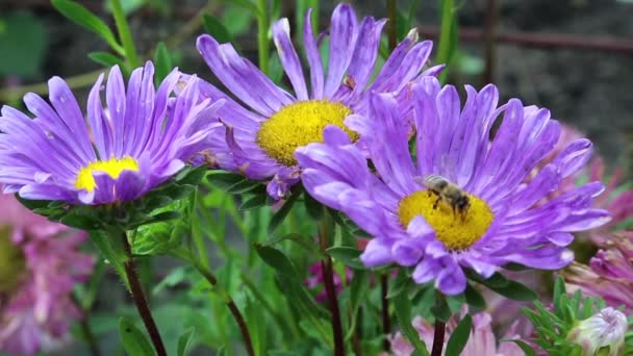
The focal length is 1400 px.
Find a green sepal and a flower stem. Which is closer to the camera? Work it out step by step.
Green sepal: pixel (122, 210), depth ≈ 30.4 cm
Flower stem: pixel (385, 310), depth ≈ 39.8 cm
Comparison: 30.4 < 39.8
Closer to the camera: green sepal
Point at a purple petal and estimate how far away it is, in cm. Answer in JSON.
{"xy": [289, 57], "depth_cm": 35.5}
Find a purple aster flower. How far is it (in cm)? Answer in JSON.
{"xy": [471, 174], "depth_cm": 33.1}
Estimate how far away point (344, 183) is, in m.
0.291
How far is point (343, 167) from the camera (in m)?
0.293
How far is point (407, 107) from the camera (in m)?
0.319
